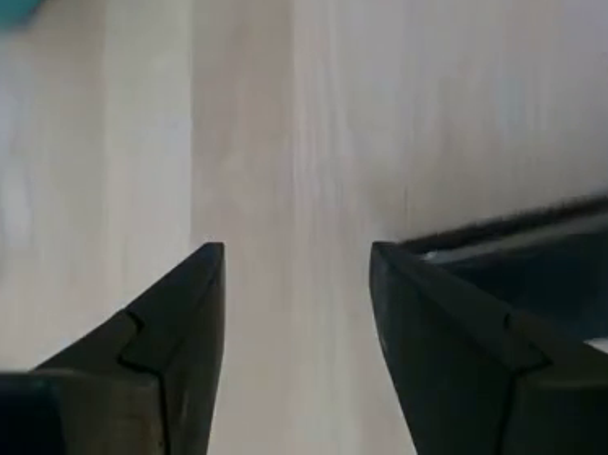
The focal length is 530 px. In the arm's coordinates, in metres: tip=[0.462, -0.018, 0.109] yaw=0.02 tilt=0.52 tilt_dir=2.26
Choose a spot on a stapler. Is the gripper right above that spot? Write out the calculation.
Stapler: at (584, 252)
Where the gripper would land: (363, 227)
Error right in the image ≈ 0.066 m
Error up in the image ≈ -0.002 m
Image right, in the arm's axes = (cos(yaw), sin(yaw)) = (cos(0.02), sin(0.02)) = (1.000, 0.020)
Image up, in the arm's axes = (-sin(yaw), cos(yaw)) = (-0.020, 1.000)
Move = error right × image right + error up × image up = 0.066 × (1.000, 0.020) + (-0.002) × (-0.020, 1.000) = (0.066, -0.001) m
Target = tip + move = (0.462, -0.018) + (0.066, -0.001) = (0.528, -0.019) m
Distance to move = √(0.066² + (-0.001)²) = 0.066 m
Lined up (within 0.02 m)? 0.066 ≥ 0.02, so no
